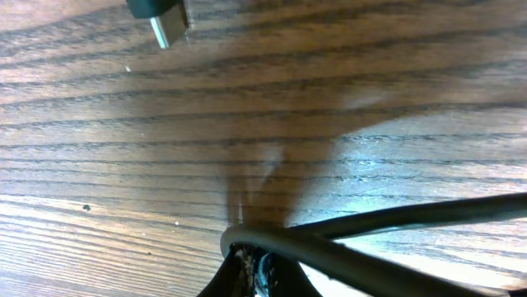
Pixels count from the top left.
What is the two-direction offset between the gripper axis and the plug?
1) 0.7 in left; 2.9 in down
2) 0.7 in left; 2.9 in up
2
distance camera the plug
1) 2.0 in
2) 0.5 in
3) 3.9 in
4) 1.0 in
1
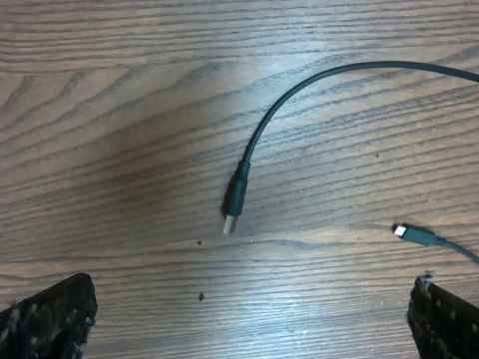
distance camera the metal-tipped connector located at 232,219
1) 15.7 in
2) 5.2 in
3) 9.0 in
3
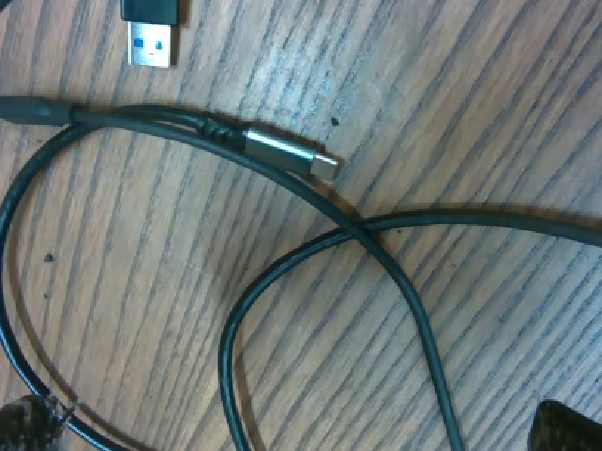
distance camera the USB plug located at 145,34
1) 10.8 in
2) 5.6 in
2
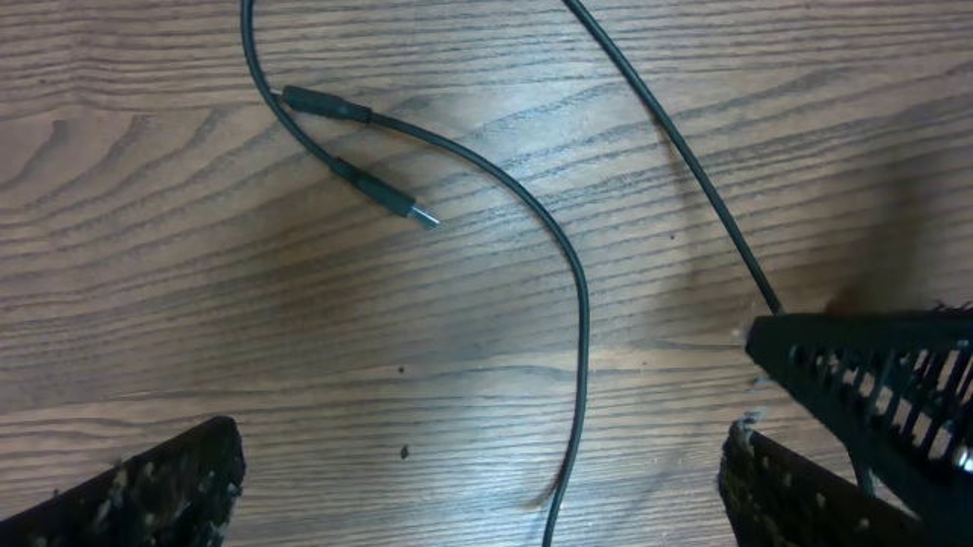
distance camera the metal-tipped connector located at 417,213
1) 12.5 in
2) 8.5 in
2
